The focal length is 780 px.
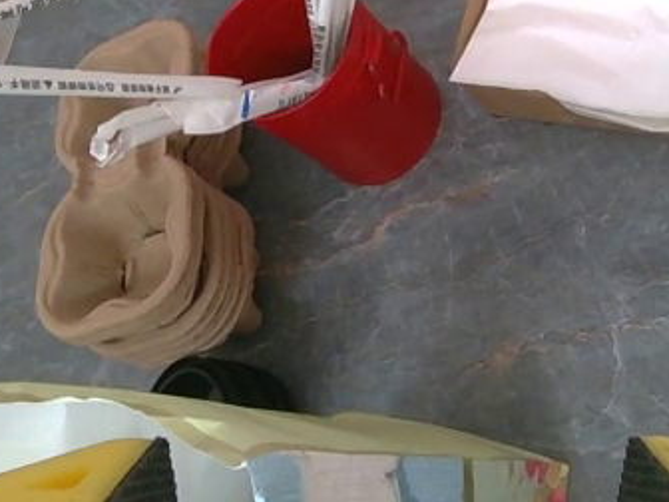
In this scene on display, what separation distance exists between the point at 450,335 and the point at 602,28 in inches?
7.47

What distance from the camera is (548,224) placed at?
434 millimetres

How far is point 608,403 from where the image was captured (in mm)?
395

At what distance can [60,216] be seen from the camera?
48.0cm

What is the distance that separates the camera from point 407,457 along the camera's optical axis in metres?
0.24

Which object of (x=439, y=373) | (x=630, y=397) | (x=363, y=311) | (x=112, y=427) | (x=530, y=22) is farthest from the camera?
(x=363, y=311)

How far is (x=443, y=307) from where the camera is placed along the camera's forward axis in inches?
17.95

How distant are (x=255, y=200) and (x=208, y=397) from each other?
0.15 meters

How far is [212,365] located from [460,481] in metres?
0.22

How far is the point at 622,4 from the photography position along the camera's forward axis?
15.59 inches

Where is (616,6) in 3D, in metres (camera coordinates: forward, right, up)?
(0.398, 0.151, 0.131)

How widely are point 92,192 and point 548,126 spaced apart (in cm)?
27.8

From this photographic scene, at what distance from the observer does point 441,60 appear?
1.634 feet

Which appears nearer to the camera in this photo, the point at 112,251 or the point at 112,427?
the point at 112,427

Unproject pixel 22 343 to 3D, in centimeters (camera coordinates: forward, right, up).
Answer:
(63.7, -24.3, -7.1)

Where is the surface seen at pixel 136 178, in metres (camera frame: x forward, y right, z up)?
(0.465, -0.116, 0.043)

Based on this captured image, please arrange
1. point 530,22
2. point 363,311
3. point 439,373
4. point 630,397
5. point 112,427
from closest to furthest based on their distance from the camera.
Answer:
point 112,427 < point 630,397 < point 530,22 < point 439,373 < point 363,311

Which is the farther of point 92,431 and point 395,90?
point 395,90

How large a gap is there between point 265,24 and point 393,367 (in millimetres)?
216

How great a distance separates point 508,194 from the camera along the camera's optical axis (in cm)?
45.1

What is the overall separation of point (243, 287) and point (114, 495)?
0.38 metres

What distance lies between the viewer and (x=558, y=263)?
1.396 feet

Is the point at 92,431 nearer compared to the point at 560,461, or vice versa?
the point at 92,431
